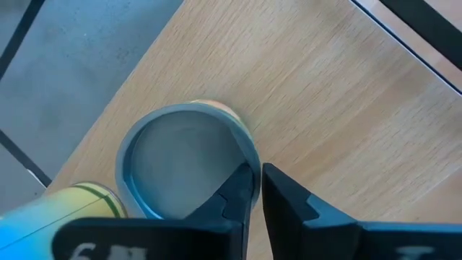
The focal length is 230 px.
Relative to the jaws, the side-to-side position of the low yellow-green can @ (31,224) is twelve centimetres left.
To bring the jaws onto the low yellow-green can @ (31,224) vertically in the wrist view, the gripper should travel three centimetres down.
